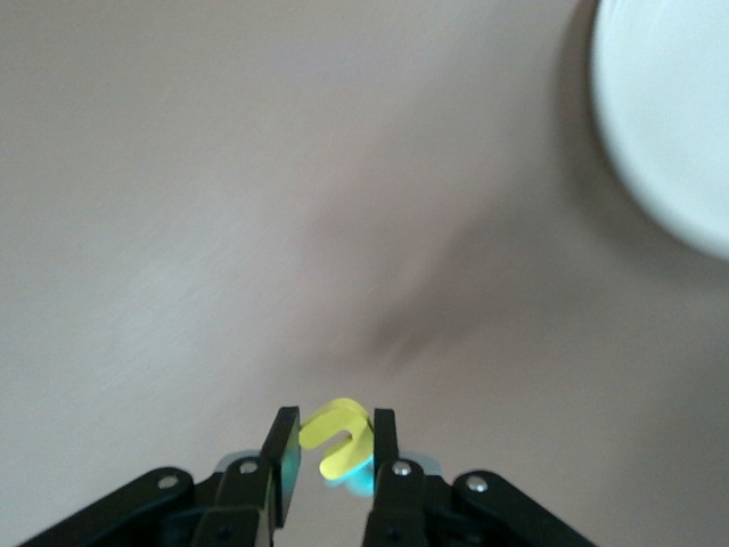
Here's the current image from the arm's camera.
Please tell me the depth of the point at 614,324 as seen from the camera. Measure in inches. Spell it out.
Nine inches.
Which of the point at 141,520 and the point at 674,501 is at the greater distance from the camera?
The point at 674,501.
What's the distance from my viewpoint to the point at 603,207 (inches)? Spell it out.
Nine inches.
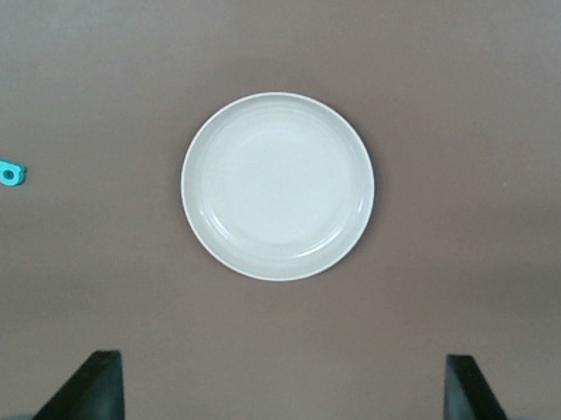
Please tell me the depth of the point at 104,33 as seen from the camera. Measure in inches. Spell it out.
Twenty-two inches.
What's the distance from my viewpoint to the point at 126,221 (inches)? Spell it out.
Twenty-four inches.
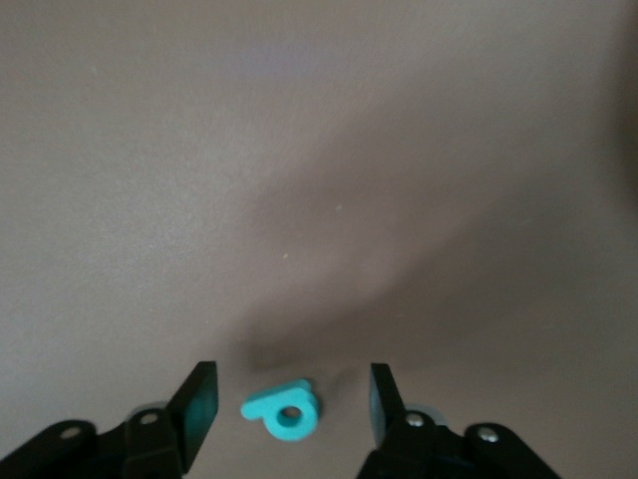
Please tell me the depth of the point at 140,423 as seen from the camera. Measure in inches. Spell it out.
Four inches.
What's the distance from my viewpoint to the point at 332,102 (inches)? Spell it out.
Six inches.
